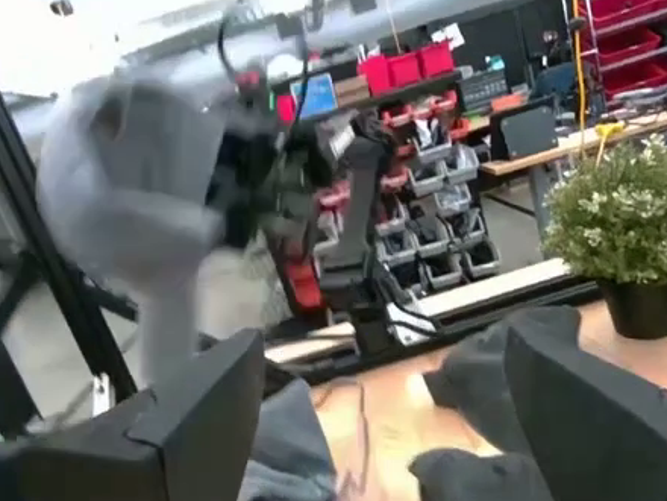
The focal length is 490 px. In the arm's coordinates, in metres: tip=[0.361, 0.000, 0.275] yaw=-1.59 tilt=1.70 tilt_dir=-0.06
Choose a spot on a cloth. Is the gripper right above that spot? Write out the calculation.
Cloth: at (485, 495)
Where the gripper would land: below the image
Offset right in the image ≈ 0.032 m
Offset up in the image ≈ 0.201 m
Image right, in the arm's axes = (cos(yaw), sin(yaw)) = (cos(-1.59), sin(-1.59)) = (-0.019, -1.000)
Image up, in the arm's axes = (-sin(yaw), cos(yaw)) = (1.000, -0.019)
Move = offset right × image right + offset up × image up = 0.032 × (-0.019, -1.000) + 0.201 × (1.000, -0.019) = (0.200, -0.036) m
Target = tip + move = (0.361, 0.000) + (0.200, -0.036) = (0.561, -0.036) m
Distance to move = √(0.200² + (-0.036)²) = 0.203 m
Lined up (within 0.02 m)? 0.203 ≥ 0.02, so no
